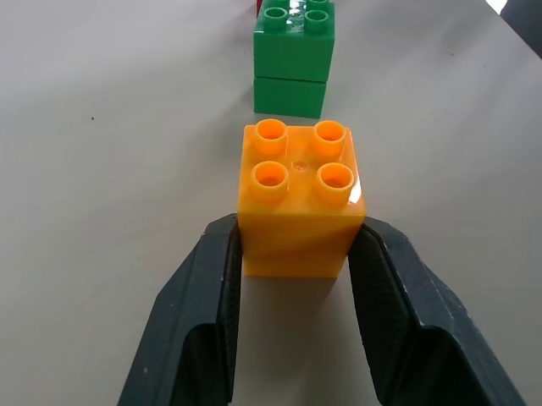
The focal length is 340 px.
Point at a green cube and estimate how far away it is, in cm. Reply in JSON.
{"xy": [294, 31], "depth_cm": 13.5}
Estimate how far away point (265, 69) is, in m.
0.148
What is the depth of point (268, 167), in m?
0.086
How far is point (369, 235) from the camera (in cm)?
8.3
